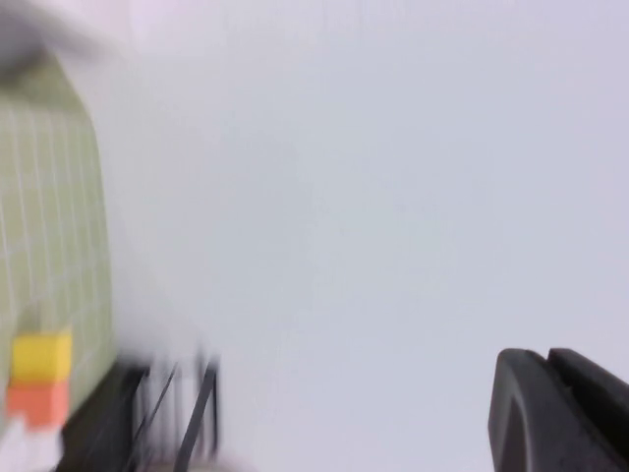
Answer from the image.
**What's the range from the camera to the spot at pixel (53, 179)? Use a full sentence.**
The photo places the spot at pixel (53, 179) at a depth of 62.2 centimetres.

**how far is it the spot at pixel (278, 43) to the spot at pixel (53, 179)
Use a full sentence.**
The real-world distance between the spot at pixel (278, 43) and the spot at pixel (53, 179) is approximately 30.2 centimetres.

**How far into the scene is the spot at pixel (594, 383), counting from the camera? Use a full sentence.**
The distance between the lens and the spot at pixel (594, 383) is 9.5 centimetres.

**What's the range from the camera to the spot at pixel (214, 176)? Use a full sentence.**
The spot at pixel (214, 176) lies at roughly 74.0 centimetres from the camera.

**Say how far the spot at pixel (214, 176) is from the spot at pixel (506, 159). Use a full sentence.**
From the spot at pixel (214, 176) to the spot at pixel (506, 159) it is 35.7 centimetres.

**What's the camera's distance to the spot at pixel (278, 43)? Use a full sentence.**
The estimated depth of the spot at pixel (278, 43) from the camera is 71.7 centimetres.

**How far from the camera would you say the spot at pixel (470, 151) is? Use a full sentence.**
Seen from the camera, the spot at pixel (470, 151) lies at a depth of 72.1 centimetres.

